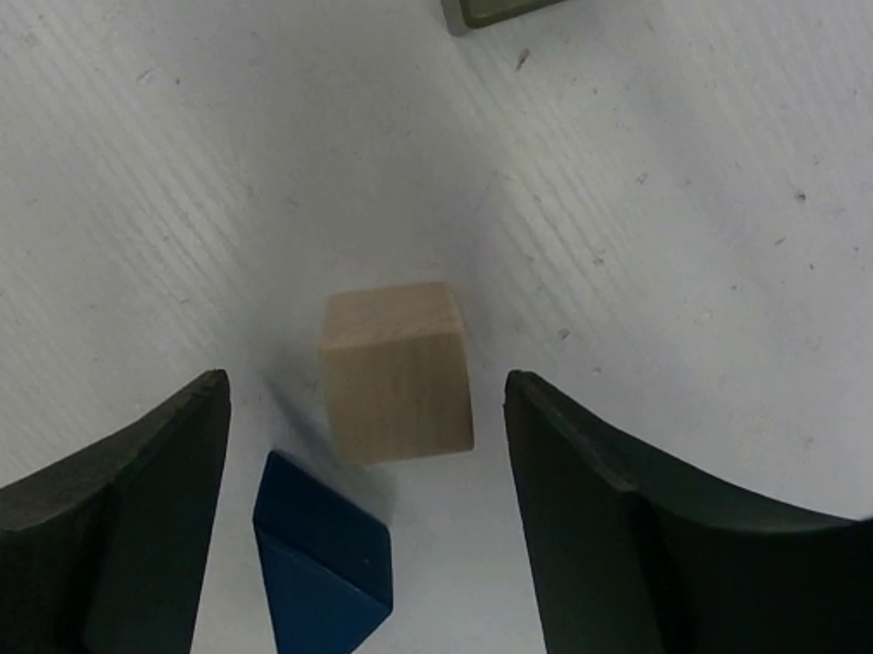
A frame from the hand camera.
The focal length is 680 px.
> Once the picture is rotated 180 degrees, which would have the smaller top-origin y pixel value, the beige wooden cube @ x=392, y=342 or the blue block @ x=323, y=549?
the blue block
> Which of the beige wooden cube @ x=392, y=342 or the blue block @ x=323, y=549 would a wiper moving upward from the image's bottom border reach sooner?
the blue block
